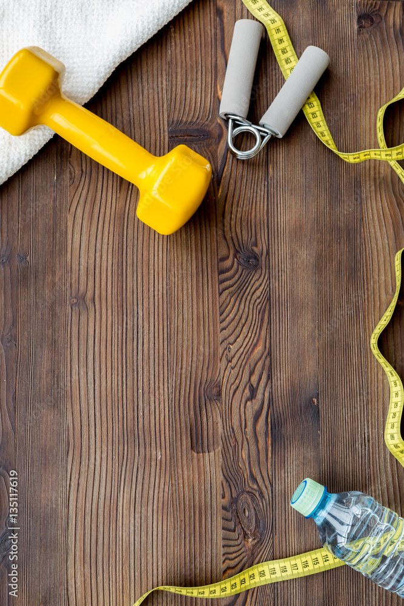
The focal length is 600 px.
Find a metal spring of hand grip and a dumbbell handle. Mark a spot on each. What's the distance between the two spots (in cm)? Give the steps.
Metal spring of hand grip: pixel (246, 129), depth: about 54.2 cm
Dumbbell handle: pixel (97, 139), depth: about 50.9 cm
Difference across the image: about 12.9 cm
Depth difference = 54.2 - 50.9 = 3.3 cm
Straight-line distance = sqrt(difference across the image^2 + depth difference^2) = sqrt(12.9^2 + 3.3^2) = 13.3 cm
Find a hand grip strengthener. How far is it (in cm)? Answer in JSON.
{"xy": [245, 86], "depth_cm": 53.5}
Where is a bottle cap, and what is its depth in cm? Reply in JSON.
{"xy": [307, 497], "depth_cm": 49.6}
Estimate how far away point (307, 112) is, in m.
0.549
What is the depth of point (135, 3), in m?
0.541
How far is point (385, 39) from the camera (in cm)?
55.7
